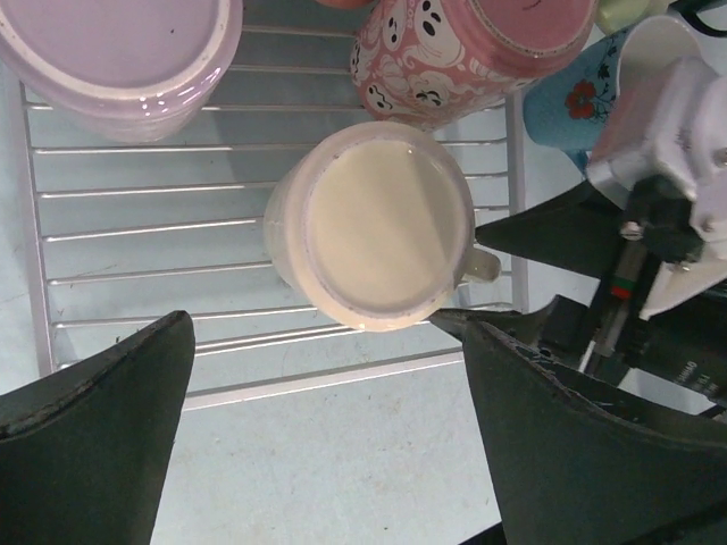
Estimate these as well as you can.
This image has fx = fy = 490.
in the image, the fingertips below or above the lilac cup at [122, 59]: below
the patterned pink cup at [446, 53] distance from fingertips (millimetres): 153
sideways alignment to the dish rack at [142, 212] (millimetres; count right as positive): -121
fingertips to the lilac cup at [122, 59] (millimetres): 138
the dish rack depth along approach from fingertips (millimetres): 153
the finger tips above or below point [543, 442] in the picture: above
